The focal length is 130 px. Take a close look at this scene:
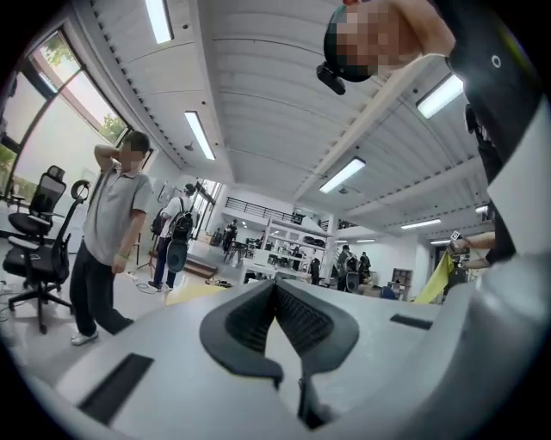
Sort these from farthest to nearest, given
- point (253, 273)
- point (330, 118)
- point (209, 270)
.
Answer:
point (209, 270)
point (253, 273)
point (330, 118)

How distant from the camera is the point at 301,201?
13.269ft

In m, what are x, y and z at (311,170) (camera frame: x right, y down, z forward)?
(0.798, -1.016, 2.639)

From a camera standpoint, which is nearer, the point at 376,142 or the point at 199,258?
the point at 376,142

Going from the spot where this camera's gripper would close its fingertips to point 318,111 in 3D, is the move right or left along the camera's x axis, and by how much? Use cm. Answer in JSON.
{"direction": "right", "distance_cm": 56.2}

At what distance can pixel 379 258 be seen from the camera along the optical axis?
188.02 inches

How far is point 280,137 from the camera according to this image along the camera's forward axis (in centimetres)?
198.0

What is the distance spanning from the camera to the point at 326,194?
347.7 cm

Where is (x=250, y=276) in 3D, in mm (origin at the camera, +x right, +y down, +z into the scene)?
(-466, 1144, 2354)

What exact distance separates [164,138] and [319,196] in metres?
4.44

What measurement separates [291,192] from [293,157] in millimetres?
1544

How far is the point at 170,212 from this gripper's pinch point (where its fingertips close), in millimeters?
2091

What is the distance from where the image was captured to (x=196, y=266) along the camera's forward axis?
9.769 ft

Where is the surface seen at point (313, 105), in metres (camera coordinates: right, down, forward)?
(0.498, -1.416, 1.283)

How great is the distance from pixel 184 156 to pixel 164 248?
285.6 centimetres

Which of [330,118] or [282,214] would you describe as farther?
[282,214]

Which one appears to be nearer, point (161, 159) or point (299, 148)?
point (299, 148)

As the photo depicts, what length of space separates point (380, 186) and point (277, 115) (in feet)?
8.48

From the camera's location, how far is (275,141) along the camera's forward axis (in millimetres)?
2092

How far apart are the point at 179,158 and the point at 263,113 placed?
121.39 inches

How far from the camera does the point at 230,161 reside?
9.205ft

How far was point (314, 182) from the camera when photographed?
2.83 m

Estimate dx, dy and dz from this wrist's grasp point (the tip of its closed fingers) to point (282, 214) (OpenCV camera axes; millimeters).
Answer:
(371, -190, 5553)

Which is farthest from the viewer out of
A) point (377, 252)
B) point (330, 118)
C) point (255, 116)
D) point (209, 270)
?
point (377, 252)

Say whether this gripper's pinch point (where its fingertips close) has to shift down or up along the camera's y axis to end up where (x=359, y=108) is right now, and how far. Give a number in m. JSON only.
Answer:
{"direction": "up", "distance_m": 1.377}

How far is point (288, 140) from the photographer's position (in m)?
2.00

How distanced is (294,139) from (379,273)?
6.37m
